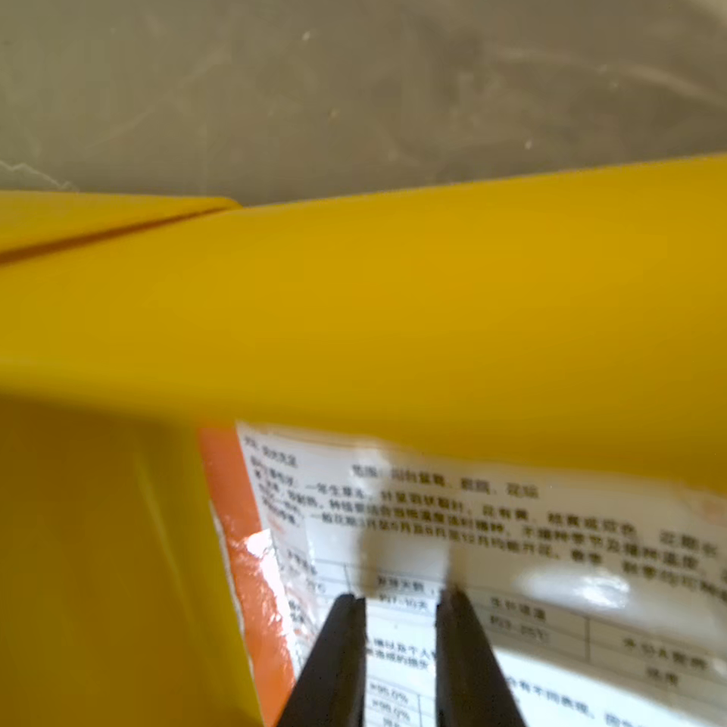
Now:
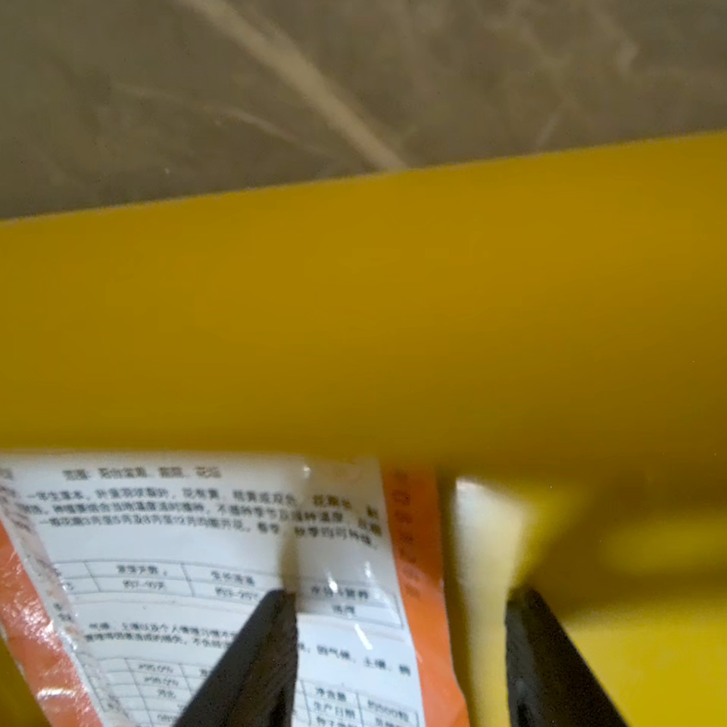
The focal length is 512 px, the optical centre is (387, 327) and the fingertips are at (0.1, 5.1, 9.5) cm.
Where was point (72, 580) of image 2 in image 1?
[325, 582]
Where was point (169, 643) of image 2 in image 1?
[412, 668]
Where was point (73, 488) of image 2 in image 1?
[358, 485]
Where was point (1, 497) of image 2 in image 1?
[269, 483]
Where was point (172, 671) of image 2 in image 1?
[406, 701]
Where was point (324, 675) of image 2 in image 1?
out of view
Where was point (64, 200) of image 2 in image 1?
[394, 179]
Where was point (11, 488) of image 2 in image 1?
[289, 475]
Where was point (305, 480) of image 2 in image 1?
[658, 511]
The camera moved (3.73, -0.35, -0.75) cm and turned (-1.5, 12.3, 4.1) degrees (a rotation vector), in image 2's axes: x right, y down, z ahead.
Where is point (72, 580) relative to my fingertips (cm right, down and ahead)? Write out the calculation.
Match in image 1: (325, 582)
Lens distortion: small
With the camera's turn undone = (325, 582) rotated by (1.5, -12.3, -4.1) degrees = (229, 585)
Shift in x = 229 − 72 = 157 px
Pixels from centre = 229 − 387 = -158 px
Depth = (focal length × move right − pixels from centre × move ahead) ÷ shift = (512 × 3.73 − (-158) × (-0.75)) ÷ 157 = (1909.76 − 118.5) ÷ 157 = 1791.26 ÷ 157 = 11.4 cm
Right of the camera ≈ -7.1 cm
Down from the camera ≈ 5.3 cm
Offset = (right, down, depth) − fingertips = (-7.1, 5.3, 11.4) − (0.1, 5.1, 9.5) = (-7.2, 0.2, 1.9) cm
Between the fingers? no
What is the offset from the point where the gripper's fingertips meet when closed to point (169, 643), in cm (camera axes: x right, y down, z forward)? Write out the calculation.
Match in image 1: (412, 668)
Lens distortion: small
With the camera's turn undone = (412, 668) rotated by (1.5, -12.3, -4.1) degrees = (326, 653)
Shift in x = 326 − 169 = 157 px
Pixels from centre = 326 − 387 = -61 px
Depth = (focal length × move right − pixels from centre × move ahead) ÷ shift = (512 × 3.73 − (-61) × (-0.75)) ÷ 157 = (1909.76 − 45.75) ÷ 157 = 1864.01 ÷ 157 = 11.9 cm
Right of the camera ≈ -5.1 cm
Down from the camera ≈ 6.9 cm
Offset = (right, down, depth) − fingertips = (-5.1, 6.9, 11.9) − (0.1, 5.1, 9.5) = (-5.2, 1.8, 2.4) cm
Between the fingers? no
